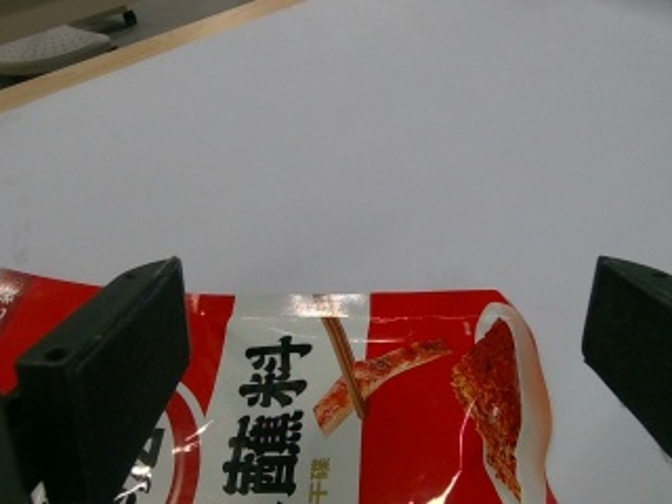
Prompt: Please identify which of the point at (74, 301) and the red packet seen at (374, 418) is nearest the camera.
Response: The nearer one is the red packet seen at (374, 418).

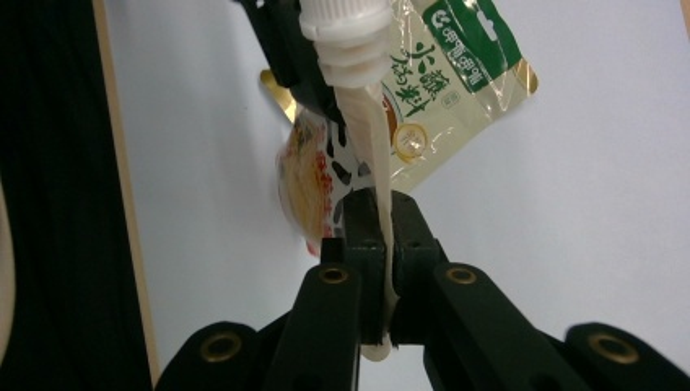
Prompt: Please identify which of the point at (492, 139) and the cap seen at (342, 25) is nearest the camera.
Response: The nearer one is the cap seen at (342, 25).

